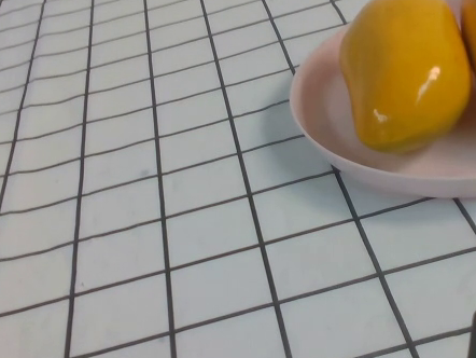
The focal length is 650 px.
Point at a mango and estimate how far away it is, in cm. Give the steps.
Position in the image: (405, 67)
Edge pixels: (346, 82), (465, 54)
Size in pixels = √((465 − 346)² + (82 − 54)²) = 122 px
Actual size ≈ 6.1 cm
Depth = focal length × actual size / size in pixels = 650 × 6.1 / 122 = 32.5 cm
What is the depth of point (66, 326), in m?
0.310
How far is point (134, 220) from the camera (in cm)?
35.7
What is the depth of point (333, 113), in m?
0.384
